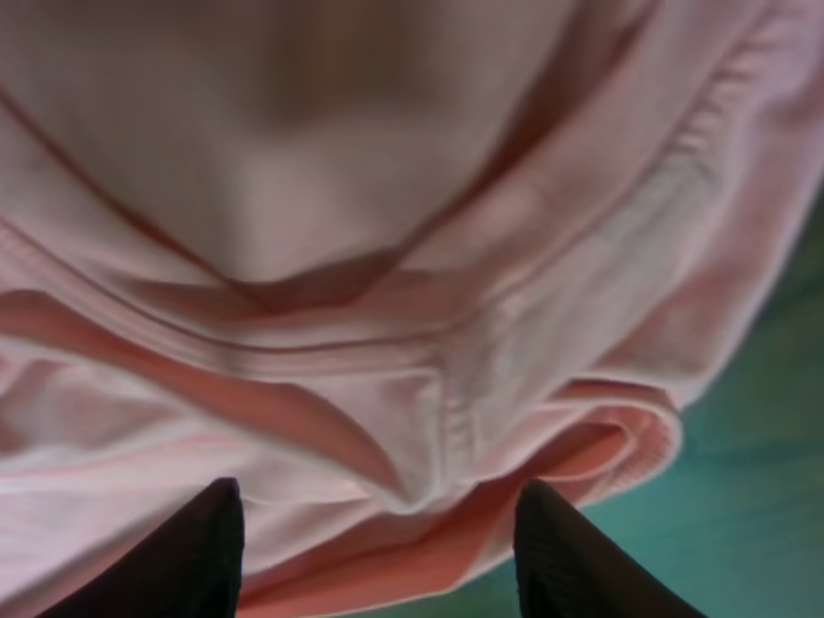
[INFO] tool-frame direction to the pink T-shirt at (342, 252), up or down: up
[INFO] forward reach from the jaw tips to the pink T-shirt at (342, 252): 29 mm
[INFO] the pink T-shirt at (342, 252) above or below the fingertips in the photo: above
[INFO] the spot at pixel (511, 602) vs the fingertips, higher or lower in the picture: lower
